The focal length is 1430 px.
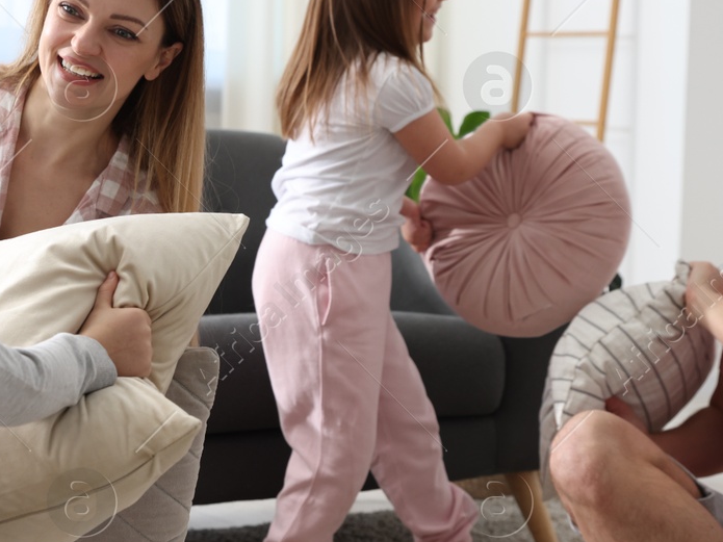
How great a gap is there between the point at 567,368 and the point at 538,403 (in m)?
0.68

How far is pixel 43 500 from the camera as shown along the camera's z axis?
1347 millimetres

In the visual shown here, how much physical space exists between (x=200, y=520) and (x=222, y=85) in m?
1.98

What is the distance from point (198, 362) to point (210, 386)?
0.10 ft

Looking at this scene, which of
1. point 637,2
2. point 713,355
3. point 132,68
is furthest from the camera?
point 637,2

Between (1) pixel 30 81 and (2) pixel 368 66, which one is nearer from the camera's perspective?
(1) pixel 30 81

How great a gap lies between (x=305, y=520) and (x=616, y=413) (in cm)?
55

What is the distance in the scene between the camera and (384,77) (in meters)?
2.23

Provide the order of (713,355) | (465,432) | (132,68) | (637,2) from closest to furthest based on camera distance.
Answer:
(132,68) < (713,355) < (465,432) < (637,2)

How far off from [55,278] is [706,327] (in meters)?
1.05

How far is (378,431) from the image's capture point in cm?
241

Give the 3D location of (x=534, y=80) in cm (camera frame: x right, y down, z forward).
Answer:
(57, -63, 480)

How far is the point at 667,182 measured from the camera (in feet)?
14.2

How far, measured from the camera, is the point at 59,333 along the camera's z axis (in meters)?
1.32

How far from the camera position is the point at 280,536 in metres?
2.28

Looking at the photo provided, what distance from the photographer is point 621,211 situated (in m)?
2.26

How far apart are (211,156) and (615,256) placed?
1027mm

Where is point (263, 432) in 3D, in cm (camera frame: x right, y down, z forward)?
(-17, 28, 246)

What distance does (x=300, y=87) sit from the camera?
2298 millimetres

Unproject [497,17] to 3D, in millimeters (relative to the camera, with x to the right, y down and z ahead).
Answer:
(461, -862, 4892)

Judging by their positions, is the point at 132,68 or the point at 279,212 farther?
the point at 279,212

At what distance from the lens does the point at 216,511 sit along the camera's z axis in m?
2.97

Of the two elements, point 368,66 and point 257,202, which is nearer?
point 368,66
